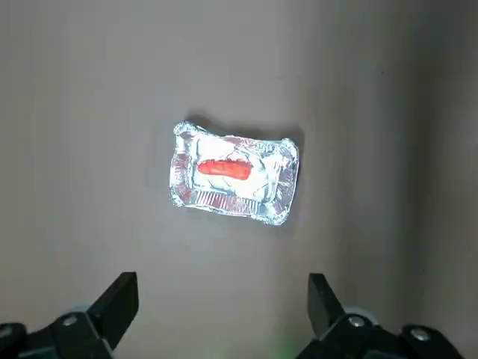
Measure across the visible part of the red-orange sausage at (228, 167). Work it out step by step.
Actual span ≈ 9.4 cm
Opposite edges: (199, 163), (250, 171)
Span in the image = √((250 - 199)² + (171 - 163)²) = 52 px
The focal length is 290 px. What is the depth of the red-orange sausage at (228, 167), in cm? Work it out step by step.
Distance = focal length · actual span / span in the image = 290 · 9.4 / 52 = 52.4 cm
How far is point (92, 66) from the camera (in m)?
0.52
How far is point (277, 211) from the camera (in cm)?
52.6
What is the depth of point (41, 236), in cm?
61.4
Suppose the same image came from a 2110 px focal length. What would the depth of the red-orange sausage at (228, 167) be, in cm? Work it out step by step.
Distance = focal length · actual span / span in the image = 2110 · 9.4 / 52 = 381.4 cm
